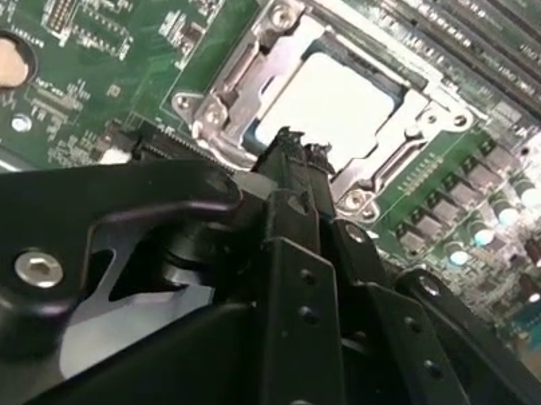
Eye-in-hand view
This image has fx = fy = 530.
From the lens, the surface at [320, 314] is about 0.084 m away.
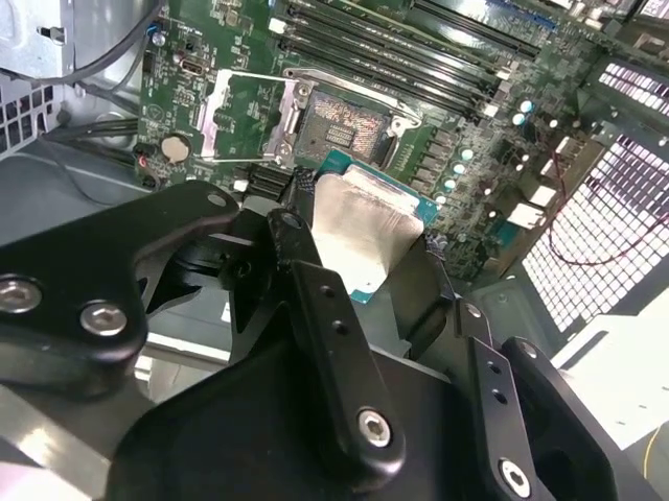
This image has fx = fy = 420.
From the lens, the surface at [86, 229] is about 0.074 m away.
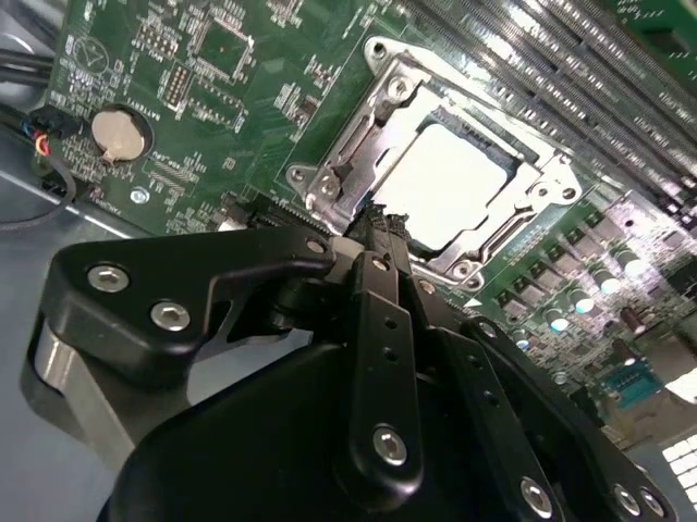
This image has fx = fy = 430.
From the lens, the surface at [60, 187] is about 0.176 m away.
